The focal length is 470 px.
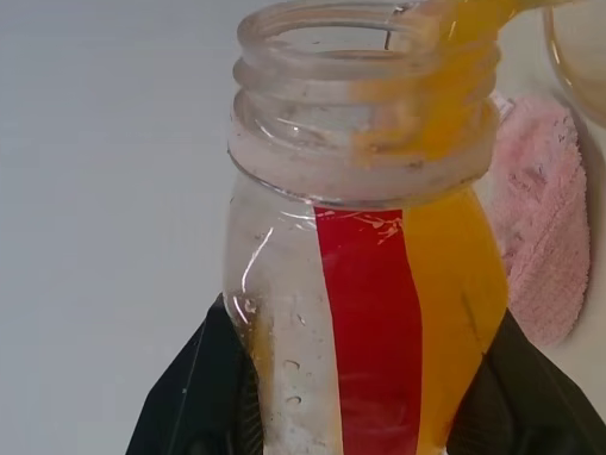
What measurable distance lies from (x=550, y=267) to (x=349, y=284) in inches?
10.37

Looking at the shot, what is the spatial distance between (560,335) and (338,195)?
311mm

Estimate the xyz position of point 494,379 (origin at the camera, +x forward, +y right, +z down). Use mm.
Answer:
(61, 26, 20)

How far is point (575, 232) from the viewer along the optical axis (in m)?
0.29

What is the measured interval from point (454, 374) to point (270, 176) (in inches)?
1.53

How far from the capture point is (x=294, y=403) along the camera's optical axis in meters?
0.07

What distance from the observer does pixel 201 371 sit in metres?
0.07

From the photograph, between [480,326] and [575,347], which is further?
[575,347]

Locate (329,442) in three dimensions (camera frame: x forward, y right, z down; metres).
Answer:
(0.072, 0.004, 0.034)

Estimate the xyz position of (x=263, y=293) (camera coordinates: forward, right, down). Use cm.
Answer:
(6.9, -0.6, 1.0)

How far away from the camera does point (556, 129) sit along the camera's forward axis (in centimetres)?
31.5

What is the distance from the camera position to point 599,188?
0.987 ft

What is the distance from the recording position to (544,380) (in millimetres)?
62

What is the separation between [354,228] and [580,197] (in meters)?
0.28

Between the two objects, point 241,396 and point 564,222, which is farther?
point 564,222

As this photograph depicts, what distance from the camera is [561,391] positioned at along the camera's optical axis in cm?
6.1

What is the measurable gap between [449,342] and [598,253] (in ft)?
0.96

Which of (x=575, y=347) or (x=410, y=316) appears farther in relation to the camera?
(x=575, y=347)

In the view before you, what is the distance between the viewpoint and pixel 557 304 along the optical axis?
0.30 metres

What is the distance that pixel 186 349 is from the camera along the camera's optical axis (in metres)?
0.07
